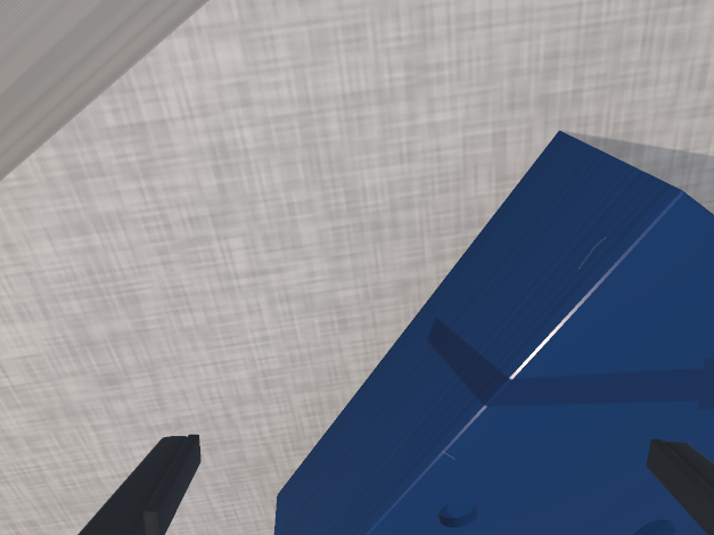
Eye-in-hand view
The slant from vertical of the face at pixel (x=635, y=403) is 90°.
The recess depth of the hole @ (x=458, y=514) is 0.3 cm.
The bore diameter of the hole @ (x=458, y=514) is 1.2 cm.
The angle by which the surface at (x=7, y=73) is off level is 43°.
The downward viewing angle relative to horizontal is 62°.
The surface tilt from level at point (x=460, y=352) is 90°.
